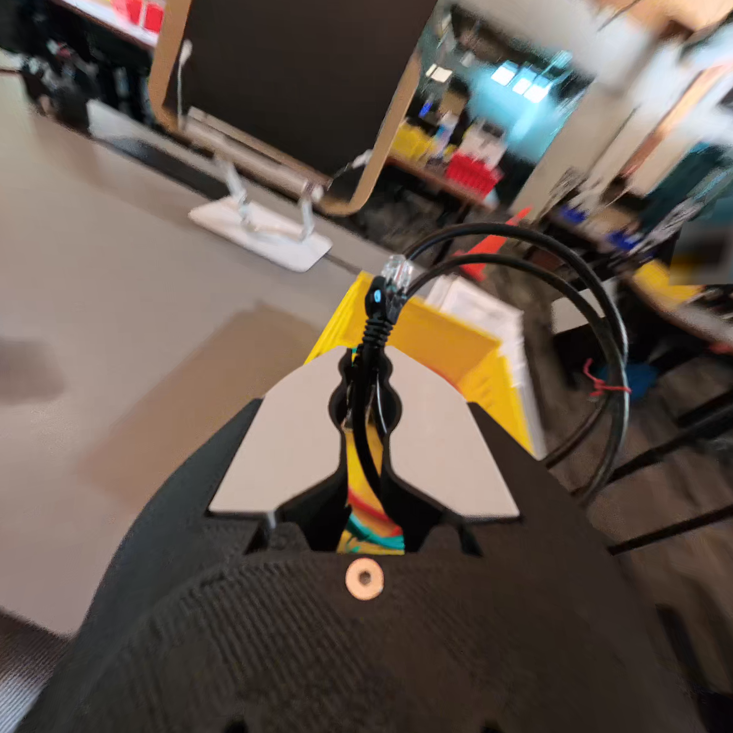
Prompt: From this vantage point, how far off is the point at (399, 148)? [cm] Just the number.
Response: 159.8

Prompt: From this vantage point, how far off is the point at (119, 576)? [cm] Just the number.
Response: 5.4

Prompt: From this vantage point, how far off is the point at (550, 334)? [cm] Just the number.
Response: 274.0

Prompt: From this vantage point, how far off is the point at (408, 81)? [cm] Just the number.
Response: 40.8

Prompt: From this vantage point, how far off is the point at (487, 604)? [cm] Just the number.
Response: 4.8

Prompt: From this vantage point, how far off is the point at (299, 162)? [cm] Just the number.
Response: 43.6

